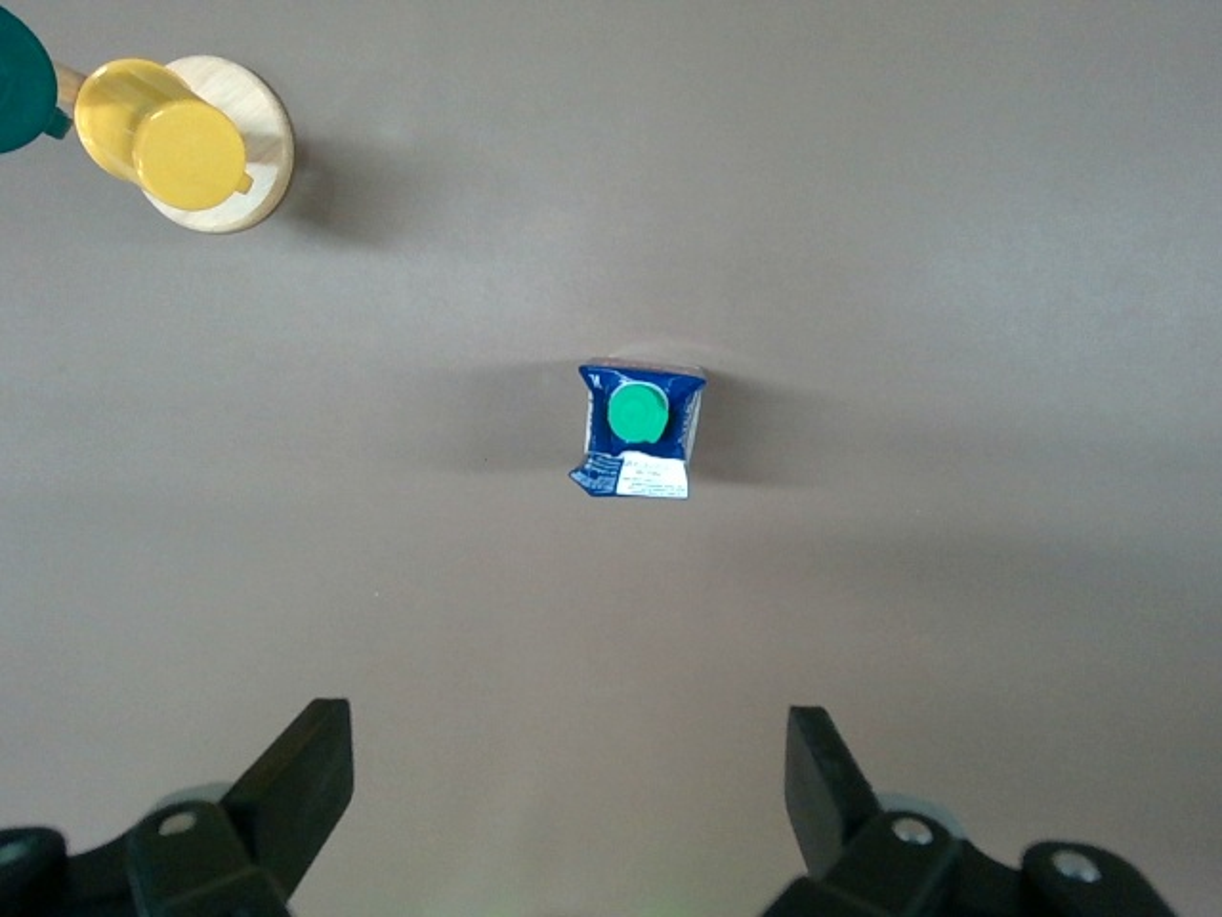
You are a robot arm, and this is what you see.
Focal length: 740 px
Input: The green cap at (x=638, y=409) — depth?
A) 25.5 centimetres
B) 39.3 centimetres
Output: B
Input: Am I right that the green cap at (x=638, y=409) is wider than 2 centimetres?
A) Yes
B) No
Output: A
